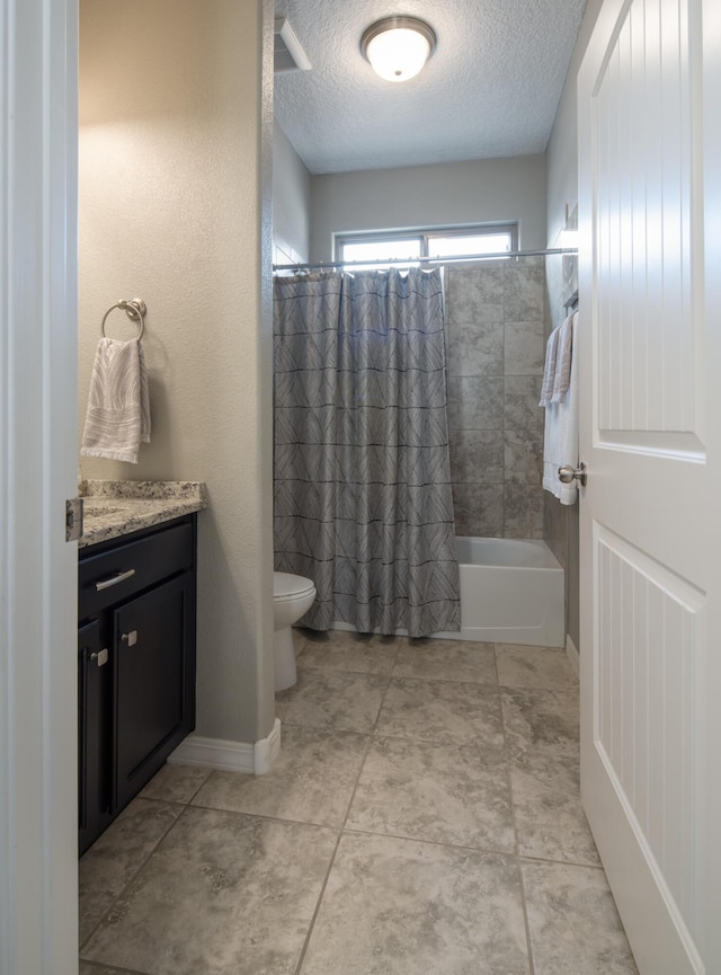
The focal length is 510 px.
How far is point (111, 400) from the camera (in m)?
1.515
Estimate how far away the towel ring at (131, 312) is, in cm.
156.0
